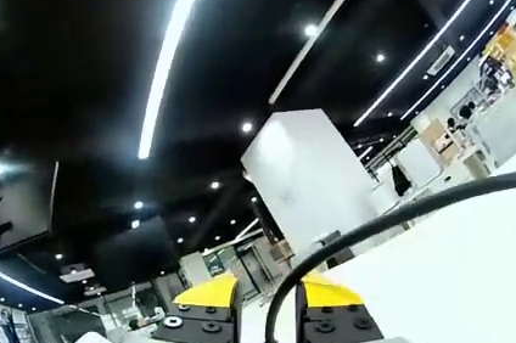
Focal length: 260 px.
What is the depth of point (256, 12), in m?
2.27
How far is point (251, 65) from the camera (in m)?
2.83
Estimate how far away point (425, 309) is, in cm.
29.9
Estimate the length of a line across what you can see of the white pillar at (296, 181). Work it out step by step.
Real size ≈ 143.4 cm
Endpoints: (264, 201), (352, 148)
Size in pixels = √((352 − 264)² + (201 − 148)²) = 103 px
